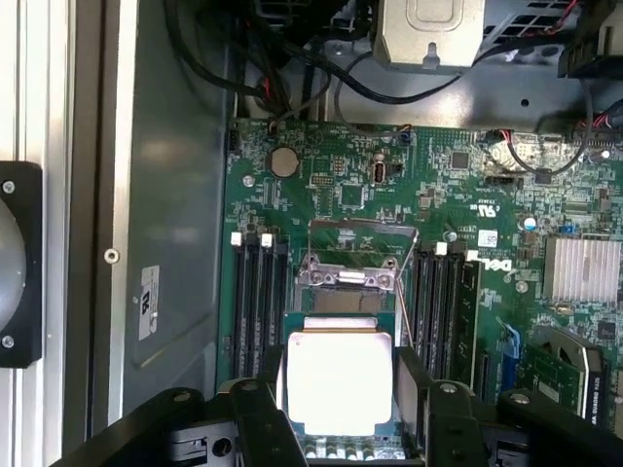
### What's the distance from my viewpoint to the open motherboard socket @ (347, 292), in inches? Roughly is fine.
10

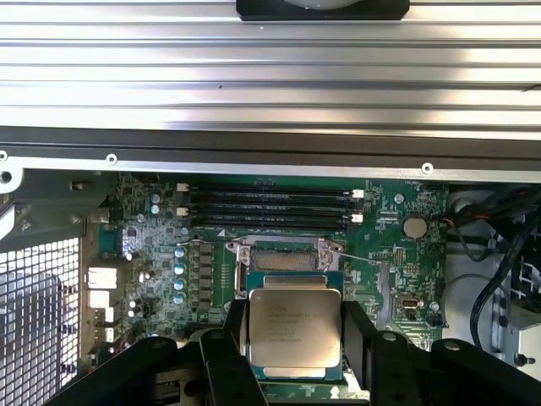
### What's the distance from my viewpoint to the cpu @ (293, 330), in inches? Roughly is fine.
5

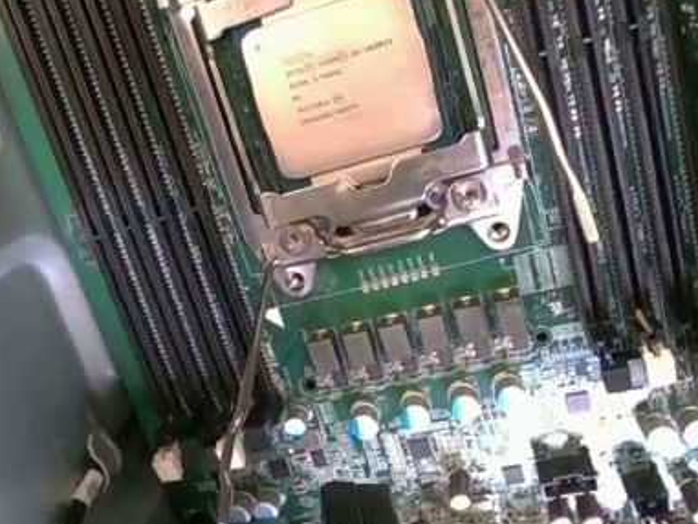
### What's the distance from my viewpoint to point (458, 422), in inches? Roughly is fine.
8

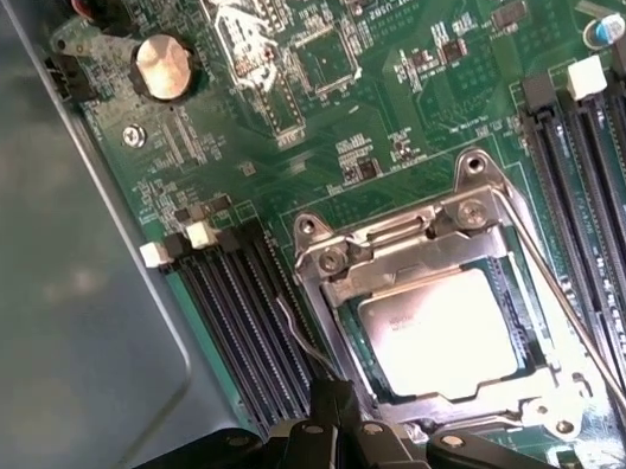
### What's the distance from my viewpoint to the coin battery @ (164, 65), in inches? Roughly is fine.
6

